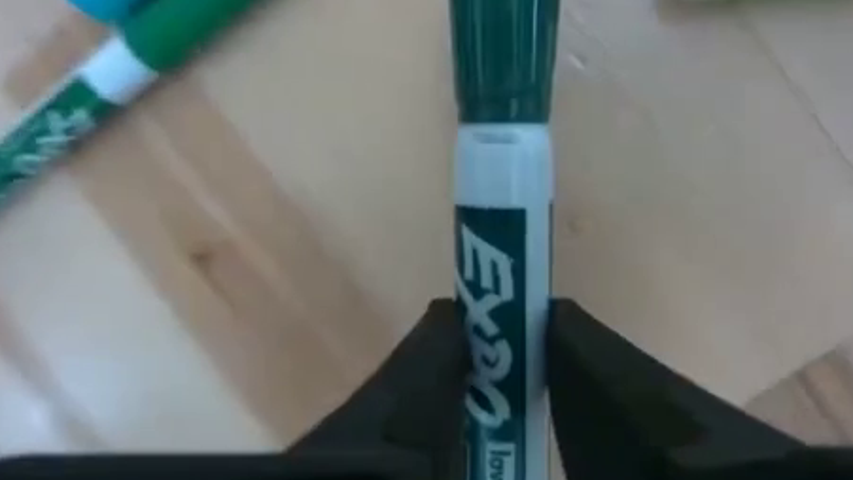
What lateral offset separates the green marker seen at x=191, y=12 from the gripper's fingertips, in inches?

2.3 inches left

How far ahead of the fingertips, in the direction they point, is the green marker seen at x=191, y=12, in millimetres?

29 millimetres

